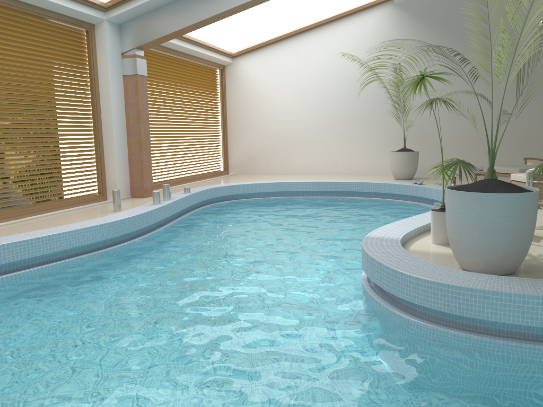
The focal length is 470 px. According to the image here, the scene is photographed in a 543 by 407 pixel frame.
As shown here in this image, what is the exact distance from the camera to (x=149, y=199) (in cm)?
838

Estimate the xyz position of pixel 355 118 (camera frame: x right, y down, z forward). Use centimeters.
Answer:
(215, -216, 1203)

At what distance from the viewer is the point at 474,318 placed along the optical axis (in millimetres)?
3183

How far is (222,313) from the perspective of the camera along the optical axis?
3602mm

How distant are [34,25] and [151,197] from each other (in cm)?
329

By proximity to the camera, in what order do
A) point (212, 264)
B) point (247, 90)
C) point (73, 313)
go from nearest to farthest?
point (73, 313) → point (212, 264) → point (247, 90)

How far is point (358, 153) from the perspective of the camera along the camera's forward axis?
1214cm

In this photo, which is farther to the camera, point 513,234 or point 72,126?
point 72,126

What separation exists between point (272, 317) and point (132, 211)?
3706mm

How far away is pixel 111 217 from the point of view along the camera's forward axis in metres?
6.12

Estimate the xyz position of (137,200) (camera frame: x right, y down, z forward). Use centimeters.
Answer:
(-237, -6, 834)

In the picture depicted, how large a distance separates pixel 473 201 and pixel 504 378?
1313mm

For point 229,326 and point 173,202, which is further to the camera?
point 173,202

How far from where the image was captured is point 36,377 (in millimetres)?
2701

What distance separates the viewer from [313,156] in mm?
12519

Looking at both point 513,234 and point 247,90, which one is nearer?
point 513,234

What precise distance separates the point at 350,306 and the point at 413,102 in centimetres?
895

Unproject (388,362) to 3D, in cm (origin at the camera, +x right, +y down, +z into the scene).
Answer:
(70, 94, 278)

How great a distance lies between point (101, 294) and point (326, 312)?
1981 mm

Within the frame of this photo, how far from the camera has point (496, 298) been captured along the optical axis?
3.00m

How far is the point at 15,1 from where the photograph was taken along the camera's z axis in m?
6.44

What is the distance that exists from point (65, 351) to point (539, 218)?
5.46 metres

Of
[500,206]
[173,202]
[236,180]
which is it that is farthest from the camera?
[236,180]
